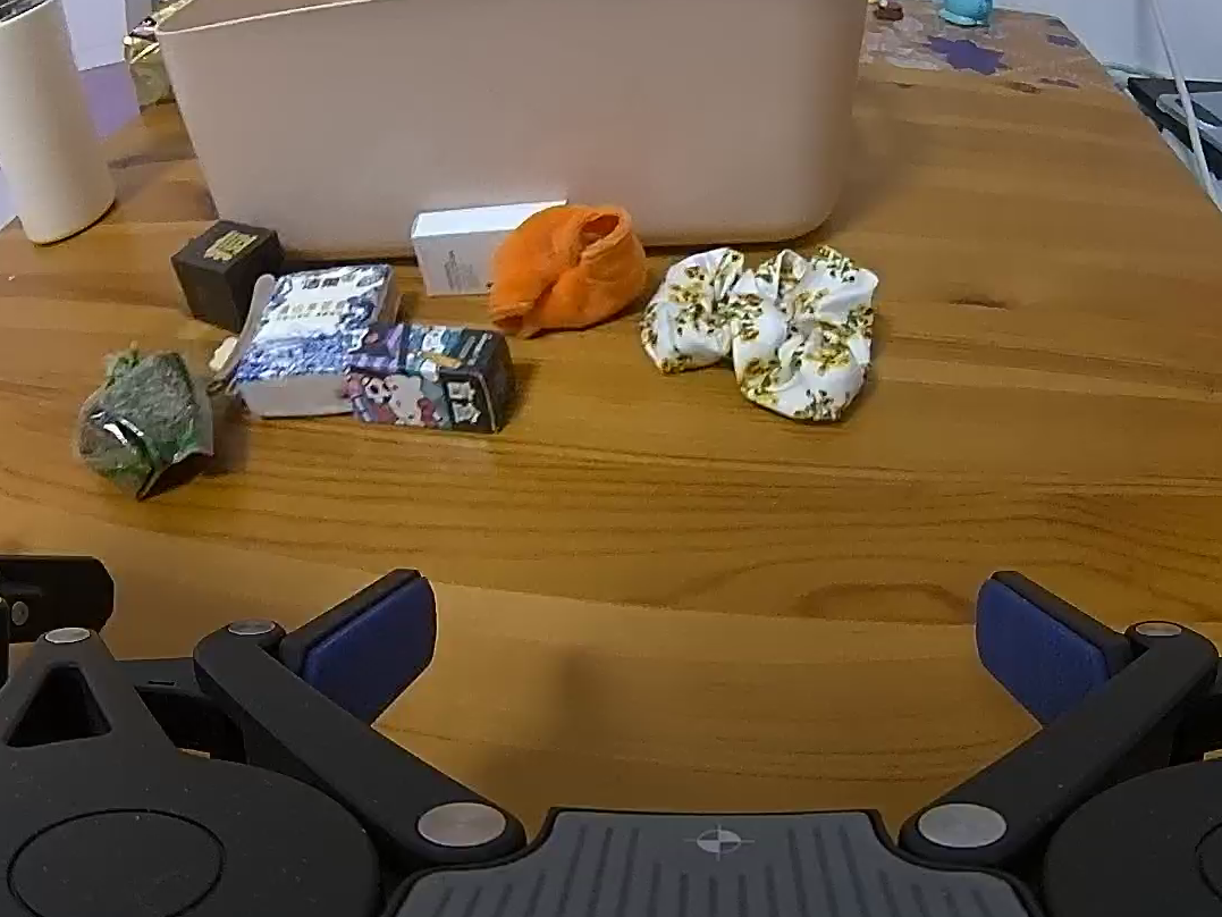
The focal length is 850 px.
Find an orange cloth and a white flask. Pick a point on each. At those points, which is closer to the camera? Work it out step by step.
Orange cloth: pixel (564, 268), depth ≈ 27.9 cm
White flask: pixel (36, 115), depth ≈ 31.8 cm
Comparison: 27.9 < 31.8
Answer: orange cloth
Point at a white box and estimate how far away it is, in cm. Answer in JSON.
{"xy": [462, 251], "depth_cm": 29.6}
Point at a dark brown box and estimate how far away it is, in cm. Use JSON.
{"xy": [227, 268], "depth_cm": 27.6}
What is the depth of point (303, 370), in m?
0.248
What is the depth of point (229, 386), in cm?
25.8
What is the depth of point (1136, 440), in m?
0.252
